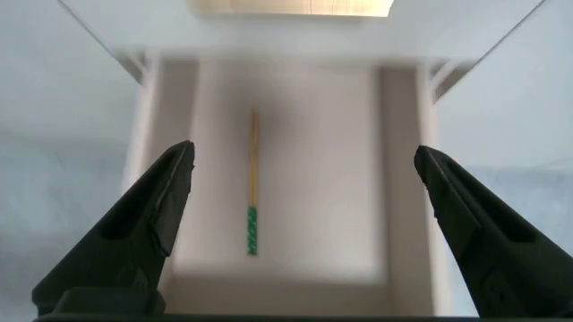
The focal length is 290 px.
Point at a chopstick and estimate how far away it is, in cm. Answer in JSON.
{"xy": [253, 182], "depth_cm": 46.3}
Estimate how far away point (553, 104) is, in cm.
40.5
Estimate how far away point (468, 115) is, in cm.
45.1
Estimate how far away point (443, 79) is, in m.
0.36
